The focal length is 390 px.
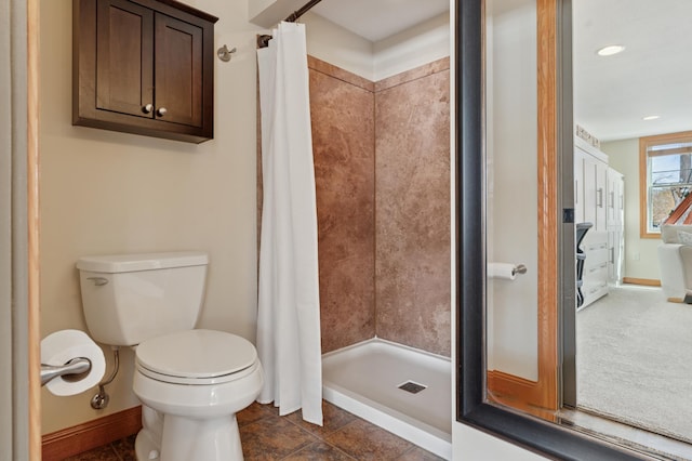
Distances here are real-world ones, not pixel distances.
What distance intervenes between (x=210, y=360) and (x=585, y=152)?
4.89ft

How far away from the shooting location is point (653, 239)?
4.02ft

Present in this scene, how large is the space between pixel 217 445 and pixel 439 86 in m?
2.30

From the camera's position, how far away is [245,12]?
7.13ft

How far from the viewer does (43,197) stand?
1.55m

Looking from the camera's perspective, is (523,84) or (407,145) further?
(407,145)

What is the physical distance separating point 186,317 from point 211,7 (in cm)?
160

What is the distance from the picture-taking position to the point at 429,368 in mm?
2516

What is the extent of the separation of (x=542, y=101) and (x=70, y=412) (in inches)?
89.8

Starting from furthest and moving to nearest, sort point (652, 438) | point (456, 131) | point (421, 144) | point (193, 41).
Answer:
point (421, 144)
point (193, 41)
point (456, 131)
point (652, 438)

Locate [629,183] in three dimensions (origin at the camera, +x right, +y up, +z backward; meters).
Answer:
(0.93, 0.15, -1.26)

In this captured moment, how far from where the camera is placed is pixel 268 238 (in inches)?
81.0

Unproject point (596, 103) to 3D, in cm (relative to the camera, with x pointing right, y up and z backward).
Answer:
(86, 43, -132)

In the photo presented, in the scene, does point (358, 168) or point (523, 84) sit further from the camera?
point (358, 168)

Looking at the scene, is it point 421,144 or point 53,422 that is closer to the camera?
point 53,422

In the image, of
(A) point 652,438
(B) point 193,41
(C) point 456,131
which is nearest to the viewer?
(A) point 652,438

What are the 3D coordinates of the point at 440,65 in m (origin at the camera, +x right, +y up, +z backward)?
(0.61, 1.07, -2.51)

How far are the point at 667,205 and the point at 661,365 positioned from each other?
1.60 ft

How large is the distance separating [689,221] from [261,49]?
6.72 ft

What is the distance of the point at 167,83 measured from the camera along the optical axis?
5.70ft

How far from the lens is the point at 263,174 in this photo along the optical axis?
2.11m

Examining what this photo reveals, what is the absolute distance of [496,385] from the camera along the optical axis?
1412 mm

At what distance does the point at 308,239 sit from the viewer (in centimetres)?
188
